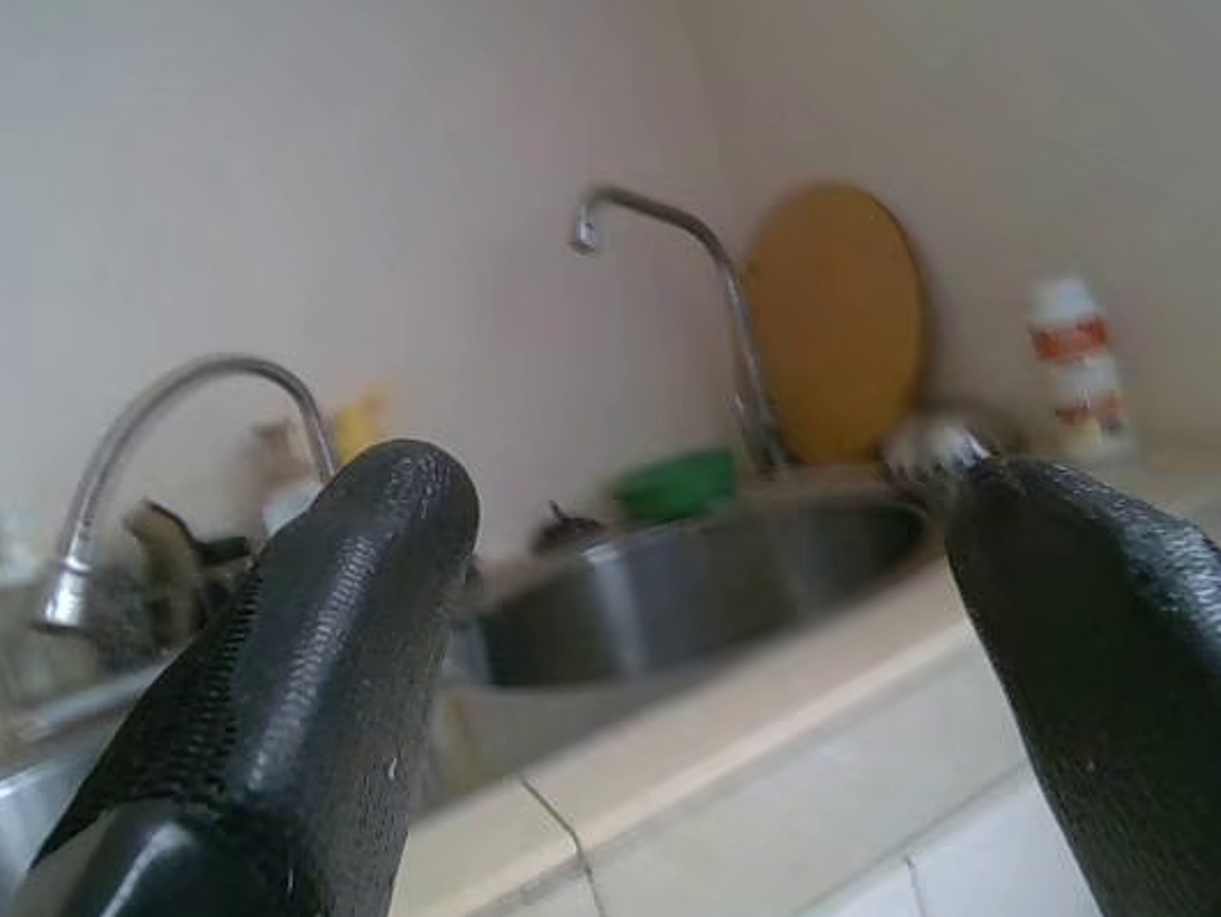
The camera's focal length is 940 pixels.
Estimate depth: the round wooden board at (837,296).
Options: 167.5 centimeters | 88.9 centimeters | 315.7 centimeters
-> 88.9 centimeters
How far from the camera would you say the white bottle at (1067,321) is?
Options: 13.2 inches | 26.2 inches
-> 26.2 inches
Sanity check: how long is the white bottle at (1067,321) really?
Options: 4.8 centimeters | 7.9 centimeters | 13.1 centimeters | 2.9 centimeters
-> 13.1 centimeters
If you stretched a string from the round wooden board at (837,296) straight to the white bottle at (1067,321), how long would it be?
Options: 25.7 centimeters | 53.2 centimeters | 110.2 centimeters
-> 25.7 centimeters
